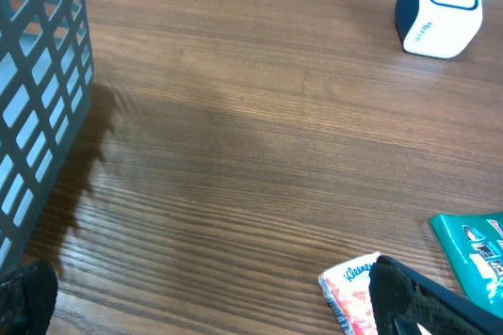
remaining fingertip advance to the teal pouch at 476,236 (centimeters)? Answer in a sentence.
Projected onto the approach axis, the distance from the fingertips to the teal pouch at 476,236 comes to 15.3 centimeters.

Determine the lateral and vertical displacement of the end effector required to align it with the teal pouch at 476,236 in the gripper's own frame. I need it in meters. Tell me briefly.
Move 0.243 meters right and 0.110 meters down.

